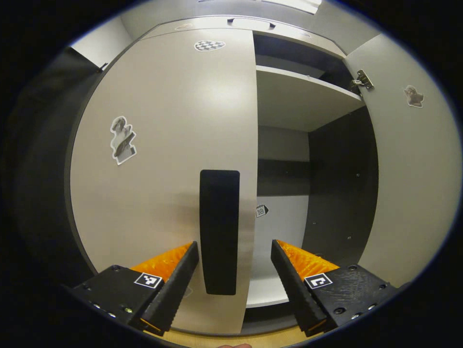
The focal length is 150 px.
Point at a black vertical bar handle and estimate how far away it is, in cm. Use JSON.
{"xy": [219, 232], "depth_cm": 10.5}
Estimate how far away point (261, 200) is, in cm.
44.6
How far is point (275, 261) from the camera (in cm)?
12.7
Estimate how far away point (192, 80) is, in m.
0.134
